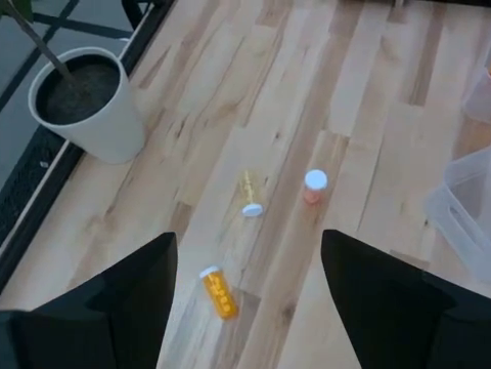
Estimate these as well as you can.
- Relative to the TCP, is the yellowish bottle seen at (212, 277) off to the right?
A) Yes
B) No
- B
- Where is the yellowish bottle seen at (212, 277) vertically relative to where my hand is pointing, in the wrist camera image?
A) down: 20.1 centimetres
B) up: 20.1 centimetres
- A
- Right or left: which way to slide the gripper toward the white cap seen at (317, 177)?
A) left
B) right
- B
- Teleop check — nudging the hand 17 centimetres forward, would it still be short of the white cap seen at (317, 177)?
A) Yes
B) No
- A
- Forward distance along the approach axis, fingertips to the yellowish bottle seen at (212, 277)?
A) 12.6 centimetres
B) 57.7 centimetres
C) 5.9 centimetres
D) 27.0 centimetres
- D
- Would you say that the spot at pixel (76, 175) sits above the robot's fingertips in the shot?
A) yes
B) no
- A
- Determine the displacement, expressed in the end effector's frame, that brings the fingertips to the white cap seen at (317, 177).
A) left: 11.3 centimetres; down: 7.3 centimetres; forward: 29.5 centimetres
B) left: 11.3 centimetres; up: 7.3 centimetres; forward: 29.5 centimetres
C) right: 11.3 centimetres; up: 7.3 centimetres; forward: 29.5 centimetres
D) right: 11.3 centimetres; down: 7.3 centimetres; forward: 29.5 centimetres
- D
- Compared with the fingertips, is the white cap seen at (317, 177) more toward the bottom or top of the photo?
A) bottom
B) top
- B
